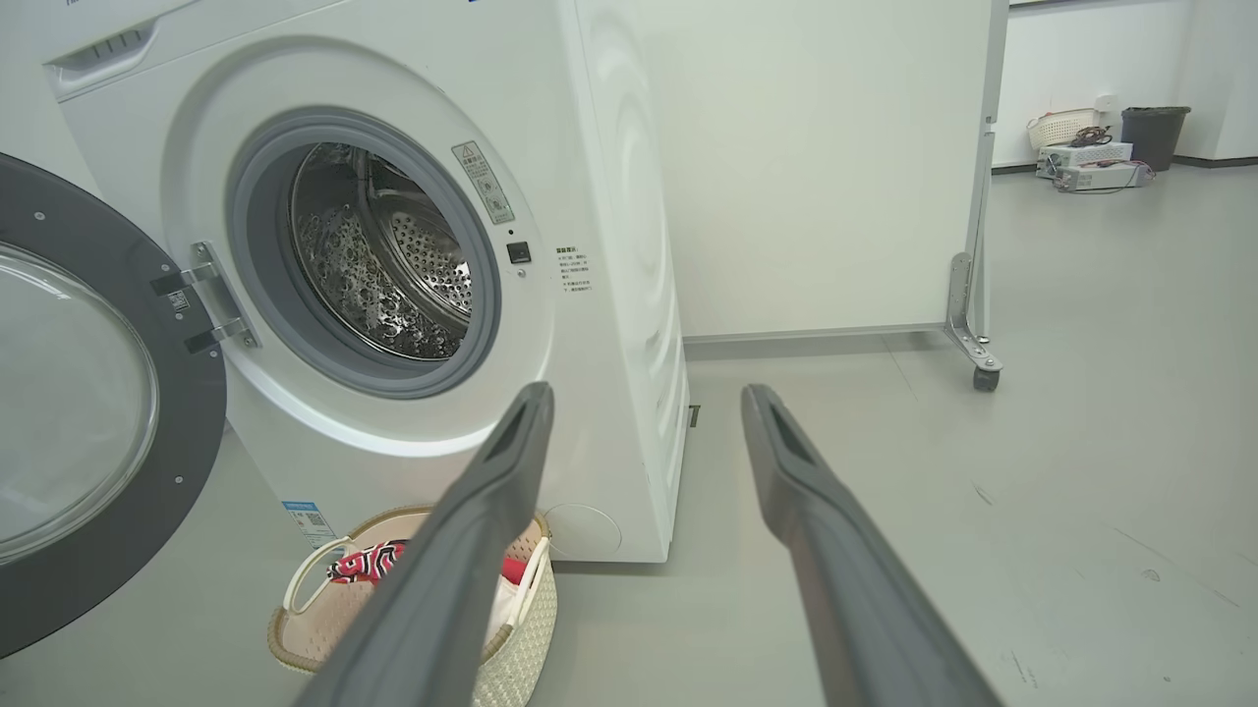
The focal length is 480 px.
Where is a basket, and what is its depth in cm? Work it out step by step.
Position in the image: (1050, 129)
Opposite edges: (1028, 135), (1099, 117)
Apparent span = sqrt((1099 - 1028)**2 + (135 - 117)**2) = 73 px
True span ~ 32.0 cm
Distance = focal length * true span / apparent span = 480 * 32.0 / 73 = 210.4 cm
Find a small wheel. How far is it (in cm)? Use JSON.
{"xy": [985, 376], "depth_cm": 84.8}
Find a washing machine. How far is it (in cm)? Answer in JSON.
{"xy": [369, 251], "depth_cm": 67.6}
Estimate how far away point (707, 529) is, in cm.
68.1
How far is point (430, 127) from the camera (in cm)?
41.8
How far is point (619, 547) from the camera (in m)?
0.60
